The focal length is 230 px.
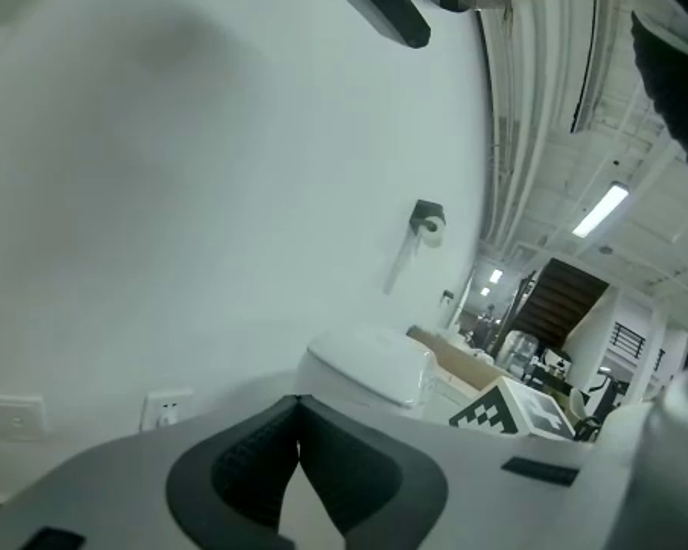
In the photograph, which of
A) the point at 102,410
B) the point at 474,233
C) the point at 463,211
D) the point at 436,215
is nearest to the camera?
the point at 102,410

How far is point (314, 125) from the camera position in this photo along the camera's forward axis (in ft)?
1.194

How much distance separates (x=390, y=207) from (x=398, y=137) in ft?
0.668

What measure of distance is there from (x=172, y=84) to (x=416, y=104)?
0.698 metres

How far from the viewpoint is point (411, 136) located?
2.208 ft

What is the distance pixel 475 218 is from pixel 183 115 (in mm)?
2904

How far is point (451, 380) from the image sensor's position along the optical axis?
3.868ft

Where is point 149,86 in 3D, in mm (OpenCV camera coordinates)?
(-196, -213, 152)

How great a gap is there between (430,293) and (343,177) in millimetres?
1407

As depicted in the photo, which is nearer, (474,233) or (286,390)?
(286,390)

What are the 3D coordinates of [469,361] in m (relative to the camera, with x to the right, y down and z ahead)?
(0.823, 0.543, 1.397)

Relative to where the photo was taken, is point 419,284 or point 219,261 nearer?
point 219,261

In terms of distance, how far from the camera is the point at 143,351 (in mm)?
242

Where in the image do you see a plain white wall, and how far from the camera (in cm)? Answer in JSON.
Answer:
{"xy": [114, 166], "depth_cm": 15.7}

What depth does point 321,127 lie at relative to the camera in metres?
0.379

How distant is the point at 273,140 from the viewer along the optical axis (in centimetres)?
31.1

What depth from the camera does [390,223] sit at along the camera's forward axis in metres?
0.736

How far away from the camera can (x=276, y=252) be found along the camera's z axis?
0.396 m
